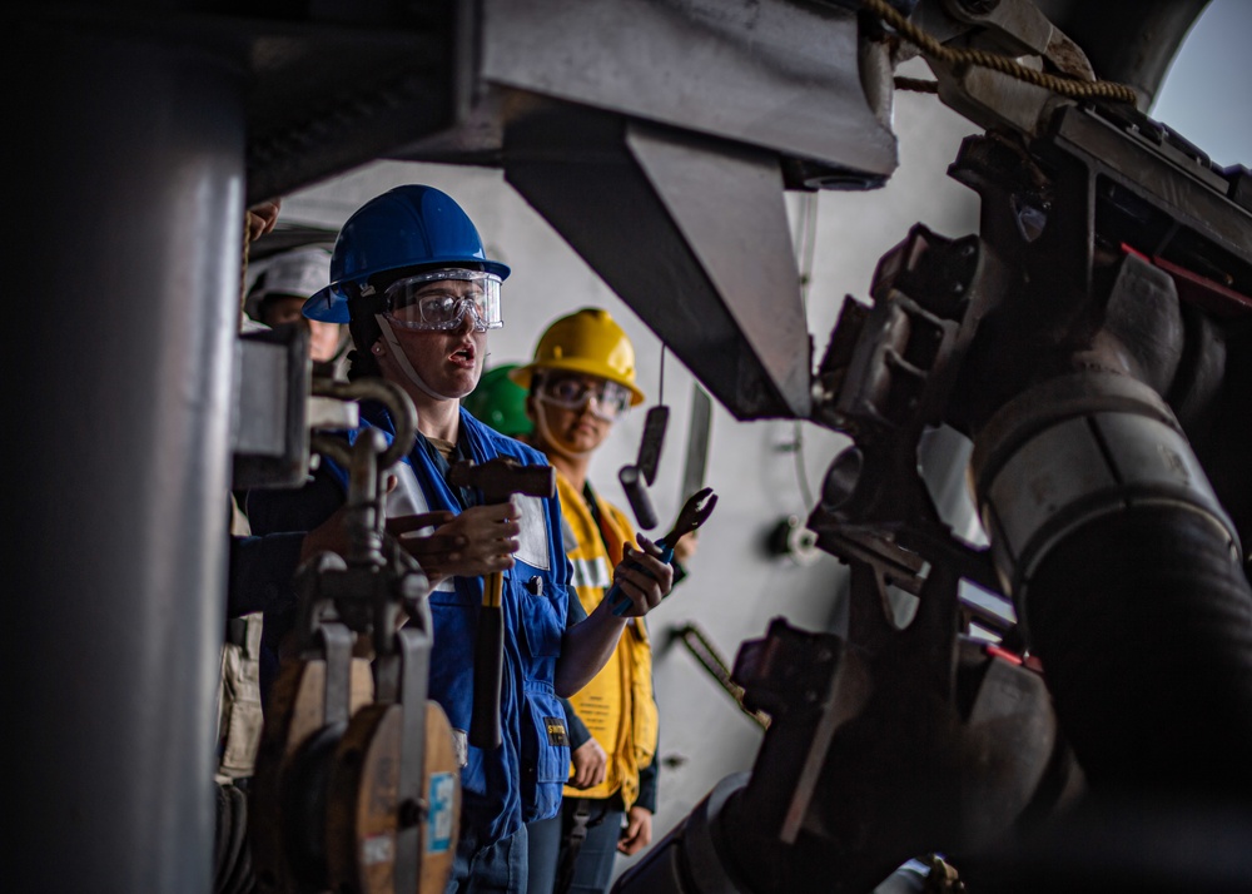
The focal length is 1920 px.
Input: How far is the blue hard hat at (400, 243) from where the picture was taken? Use feet.
Output: 8.3 ft
Input: Which has the larger depth value, the yellow hard hat at (585, 351) or the eyeglasses at (443, 299)?
Output: the yellow hard hat
Input: If I'm looking through this camera, how far away is the large pipe fitting at (1081, 467)? Use feet.
Output: 7.5 ft
Input: How far into the scene is point (277, 416), counting from the camera? Use feet.
Output: 6.2 ft
Input: Am I right that point (610, 102) is closer to the camera than point (778, 501), or not? (yes/no)
Output: yes
